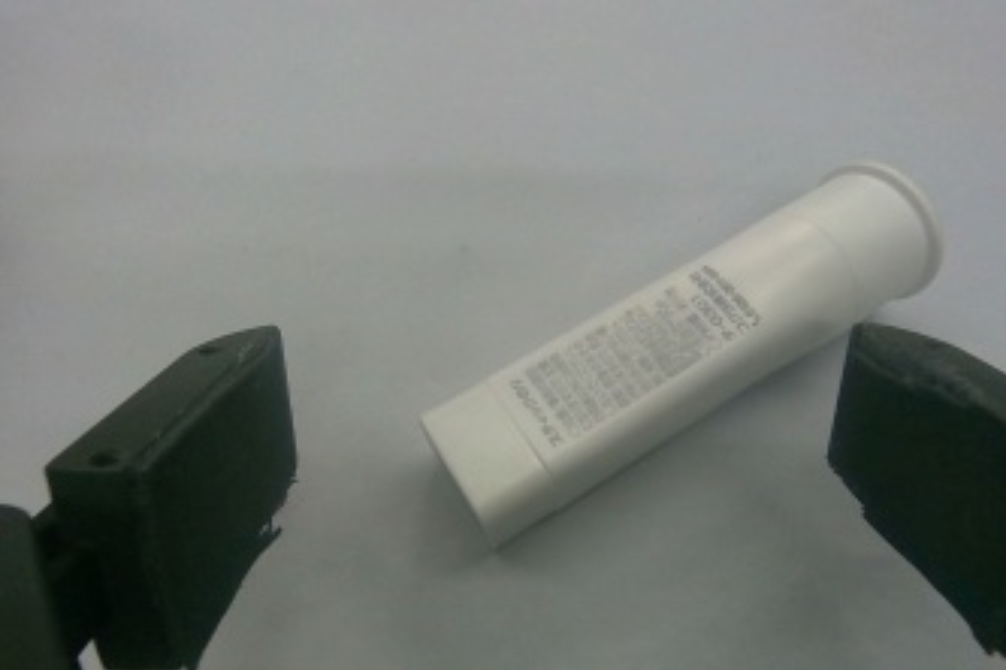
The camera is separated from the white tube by 9 cm.
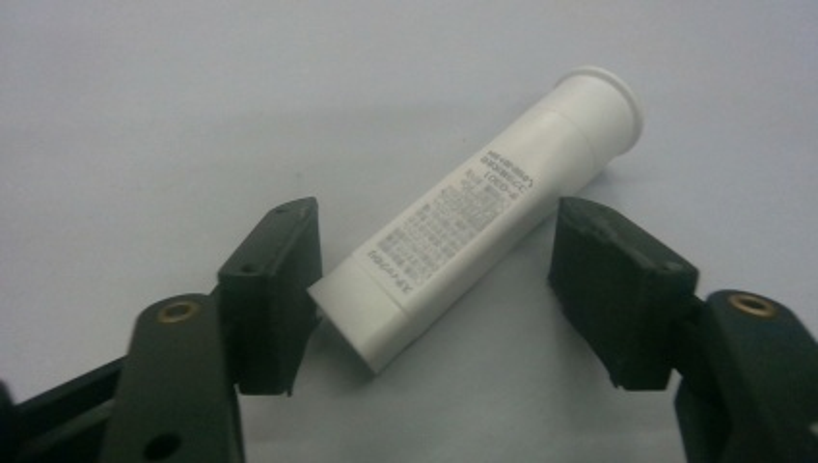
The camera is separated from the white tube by 8 cm.
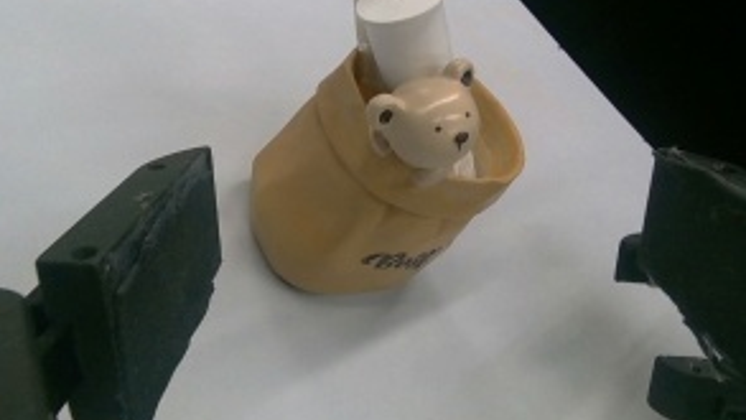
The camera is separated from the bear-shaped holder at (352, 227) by 19 cm.
